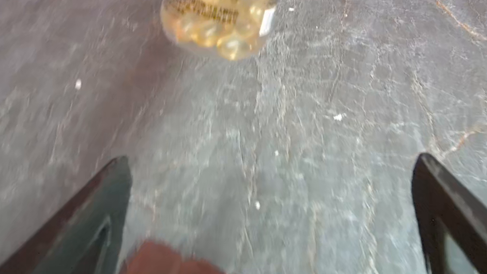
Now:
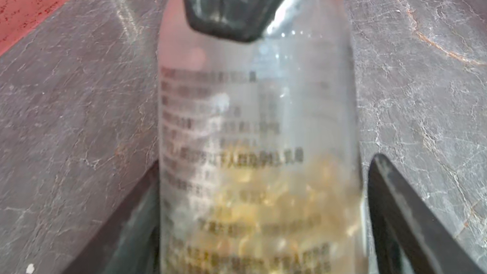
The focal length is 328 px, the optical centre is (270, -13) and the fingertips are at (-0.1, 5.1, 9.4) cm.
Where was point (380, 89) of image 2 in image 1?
[387, 35]
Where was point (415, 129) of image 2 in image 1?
[408, 74]
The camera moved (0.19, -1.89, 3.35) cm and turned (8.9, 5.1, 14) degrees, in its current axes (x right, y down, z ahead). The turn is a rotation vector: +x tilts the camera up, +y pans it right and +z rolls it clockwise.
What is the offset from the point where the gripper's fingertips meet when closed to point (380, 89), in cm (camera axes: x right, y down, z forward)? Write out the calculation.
Match in image 1: (387, 35)
Lens distortion: small, but non-square pixels can throw off triangulation
Estimated depth ~ 33.1 cm
Right of the camera ~ 11.1 cm
Down from the camera ~ 9.6 cm
Offset = (right, down, depth) - fingertips = (11.1, 9.6, 33.1) - (-0.1, 5.1, 9.4) = (11.2, 4.5, 23.7) cm
Between the fingers? no
